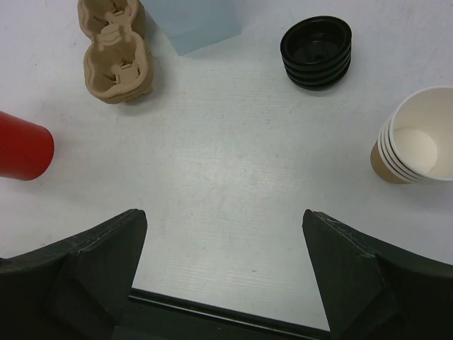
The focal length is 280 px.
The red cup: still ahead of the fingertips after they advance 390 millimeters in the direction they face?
nope
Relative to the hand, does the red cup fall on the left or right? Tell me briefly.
With the gripper as reference, the red cup sits to the left.
